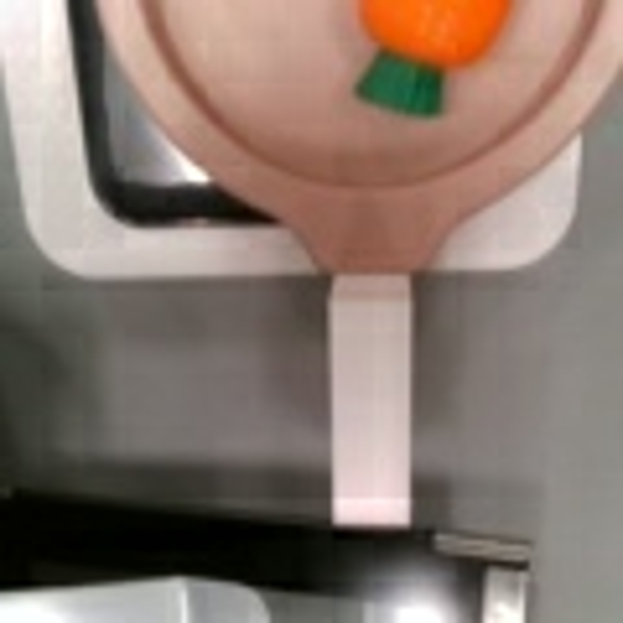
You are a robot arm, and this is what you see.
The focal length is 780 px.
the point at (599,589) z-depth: 278 mm
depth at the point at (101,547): 250 mm
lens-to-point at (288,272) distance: 223 mm
